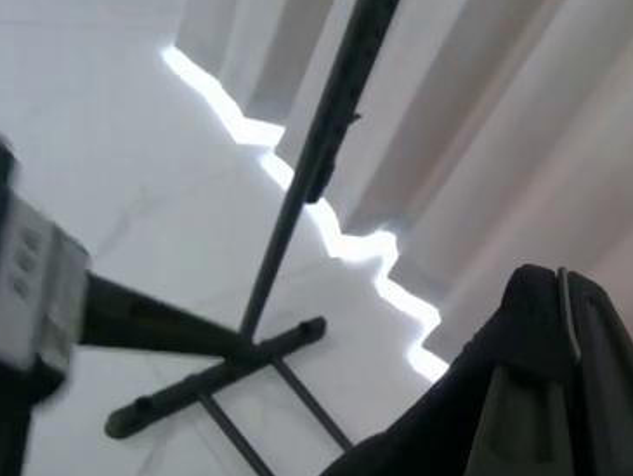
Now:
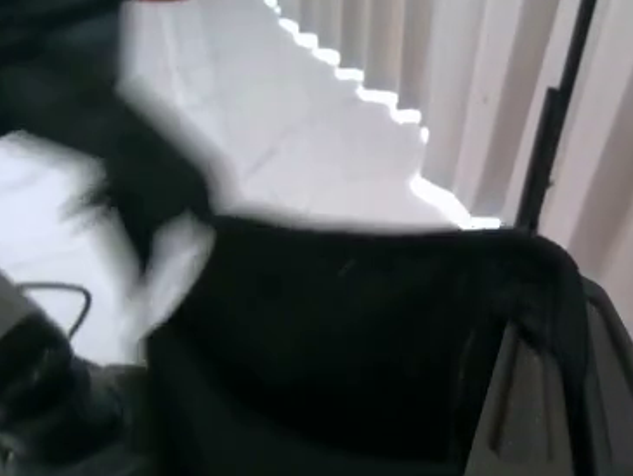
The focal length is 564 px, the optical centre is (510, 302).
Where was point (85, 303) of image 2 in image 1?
out of view
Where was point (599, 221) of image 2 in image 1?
[408, 157]
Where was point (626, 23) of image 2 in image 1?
out of view
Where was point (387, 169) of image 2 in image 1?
[121, 24]
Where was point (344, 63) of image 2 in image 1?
out of view
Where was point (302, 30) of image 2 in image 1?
out of view
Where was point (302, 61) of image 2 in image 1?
out of view
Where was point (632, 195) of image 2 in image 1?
[451, 135]
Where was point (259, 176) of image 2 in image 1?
out of view
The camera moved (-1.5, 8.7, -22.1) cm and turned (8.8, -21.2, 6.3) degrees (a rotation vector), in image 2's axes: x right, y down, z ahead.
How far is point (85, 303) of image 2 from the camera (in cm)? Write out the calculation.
Match in image 1: out of view, so can't triangulate
Estimated depth ≈ 134.2 cm
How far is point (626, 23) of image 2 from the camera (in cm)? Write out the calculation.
Match in image 1: out of view, so can't triangulate
Estimated depth ≈ 115.7 cm
